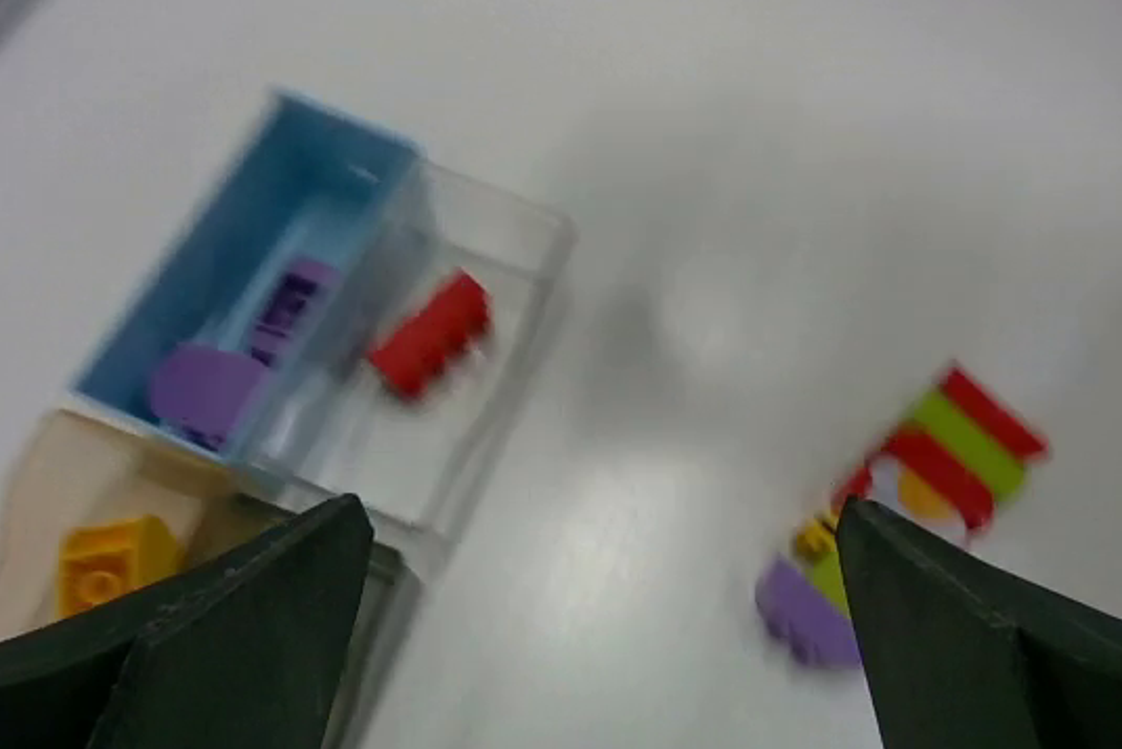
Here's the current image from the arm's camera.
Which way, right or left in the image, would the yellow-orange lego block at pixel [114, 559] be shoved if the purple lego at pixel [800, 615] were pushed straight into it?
Left.
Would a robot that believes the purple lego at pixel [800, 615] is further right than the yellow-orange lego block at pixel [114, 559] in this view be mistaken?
No.
